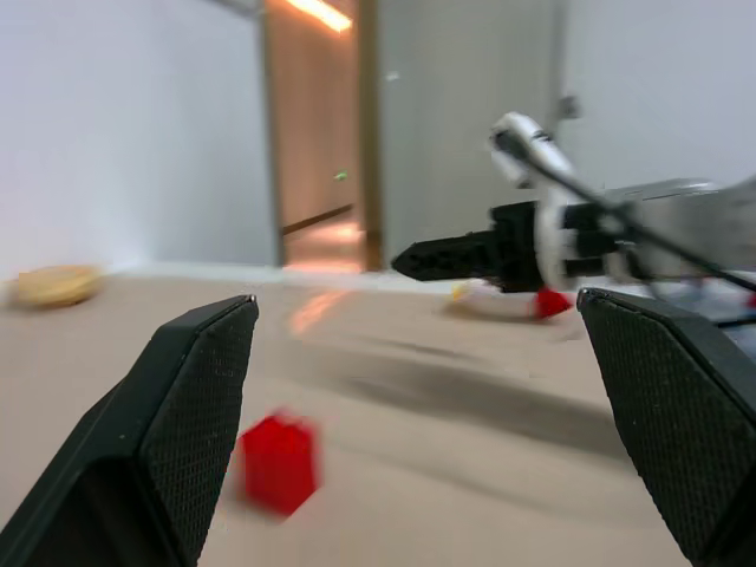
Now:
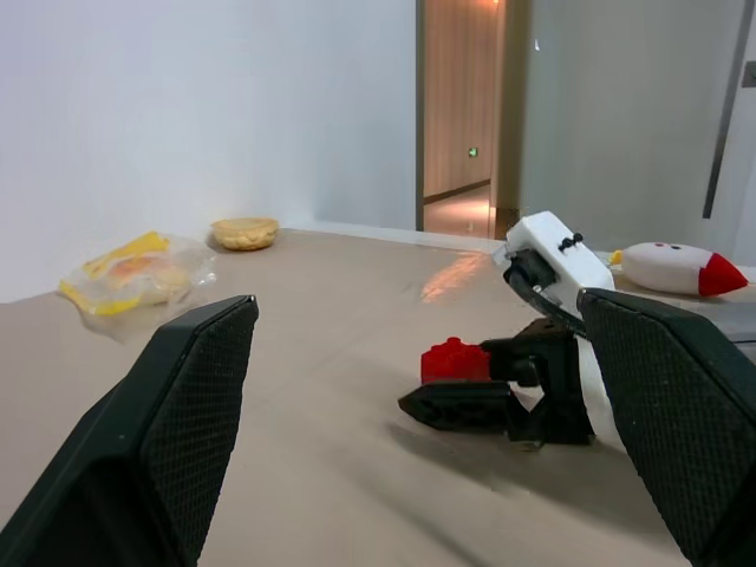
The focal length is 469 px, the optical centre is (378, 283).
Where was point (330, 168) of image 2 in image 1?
[167, 203]
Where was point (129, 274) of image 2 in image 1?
out of view
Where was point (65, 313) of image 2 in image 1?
out of view
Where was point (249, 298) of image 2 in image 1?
on the gripper
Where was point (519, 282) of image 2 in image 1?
moved
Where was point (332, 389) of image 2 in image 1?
hidden
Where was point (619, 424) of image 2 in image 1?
on the gripper
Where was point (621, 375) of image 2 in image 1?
on the gripper
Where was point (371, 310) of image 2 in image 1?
hidden
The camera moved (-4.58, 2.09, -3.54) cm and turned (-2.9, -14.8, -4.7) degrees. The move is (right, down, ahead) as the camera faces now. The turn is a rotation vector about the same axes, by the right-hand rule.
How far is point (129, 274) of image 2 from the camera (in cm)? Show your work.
Same point in image 1: out of view, so can't triangulate
Estimated depth ≈ 50.2 cm
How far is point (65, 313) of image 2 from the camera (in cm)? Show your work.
Same point in image 1: out of view, so can't triangulate
Estimated depth ≈ 49.8 cm
